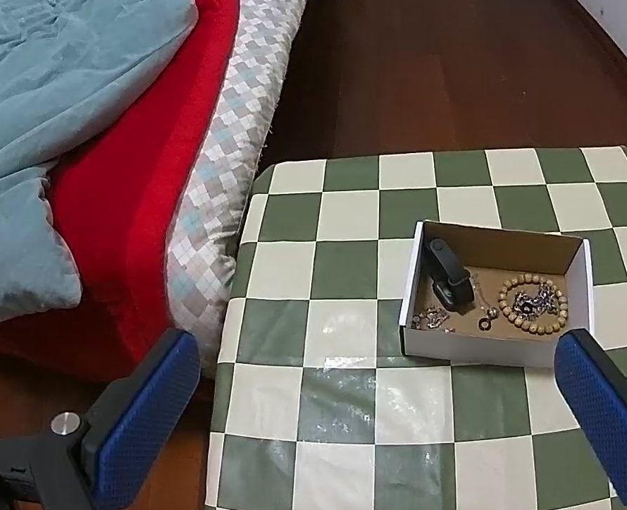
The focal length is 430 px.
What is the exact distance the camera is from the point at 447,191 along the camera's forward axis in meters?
0.52

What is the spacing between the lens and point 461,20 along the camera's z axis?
61.45 inches

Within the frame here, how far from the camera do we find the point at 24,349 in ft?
2.32

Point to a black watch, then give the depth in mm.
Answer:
(449, 273), 407 mm

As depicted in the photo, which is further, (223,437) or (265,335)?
(265,335)

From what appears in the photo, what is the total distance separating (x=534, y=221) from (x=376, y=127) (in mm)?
855

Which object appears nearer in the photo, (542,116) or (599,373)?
(599,373)

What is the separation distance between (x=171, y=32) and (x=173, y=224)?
0.46m

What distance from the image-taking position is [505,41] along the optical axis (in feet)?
4.67

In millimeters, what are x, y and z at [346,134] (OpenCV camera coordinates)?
(96, -358, 1252)

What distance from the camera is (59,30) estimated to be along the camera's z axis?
2.291 feet

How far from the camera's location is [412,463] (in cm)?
35.8

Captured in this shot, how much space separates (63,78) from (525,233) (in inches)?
29.17

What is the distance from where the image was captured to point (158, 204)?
21.01 inches

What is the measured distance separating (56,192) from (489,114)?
117.4 cm

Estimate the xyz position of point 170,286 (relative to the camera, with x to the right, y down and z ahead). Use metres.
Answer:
(-0.175, 0.041, 0.511)

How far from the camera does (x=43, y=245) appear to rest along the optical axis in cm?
46.8

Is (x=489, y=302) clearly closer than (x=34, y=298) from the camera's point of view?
Yes
